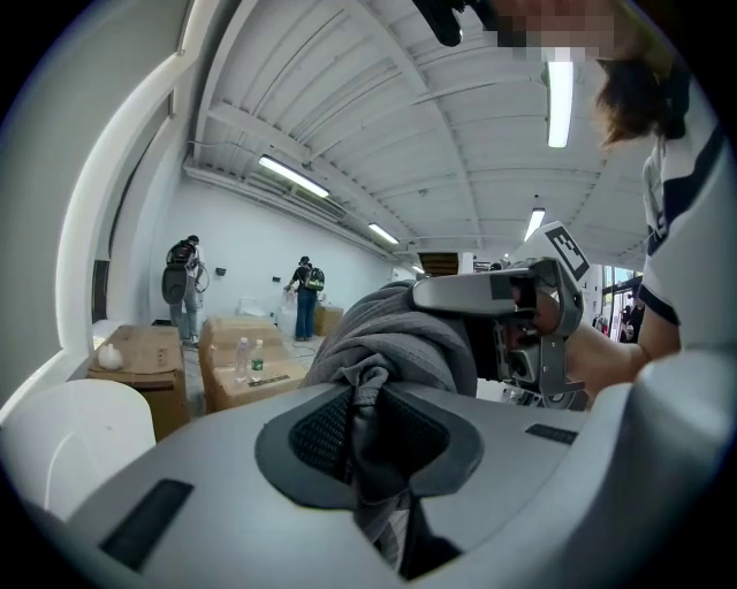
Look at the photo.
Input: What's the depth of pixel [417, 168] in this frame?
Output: 205.4 cm.
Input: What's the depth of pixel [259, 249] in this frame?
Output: 288.7 cm.
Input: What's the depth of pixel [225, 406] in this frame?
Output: 60.9 cm.
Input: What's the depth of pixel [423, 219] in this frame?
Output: 340.6 cm.
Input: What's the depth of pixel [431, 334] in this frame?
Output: 11.1 cm.
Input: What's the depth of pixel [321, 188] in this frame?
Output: 232.6 cm.
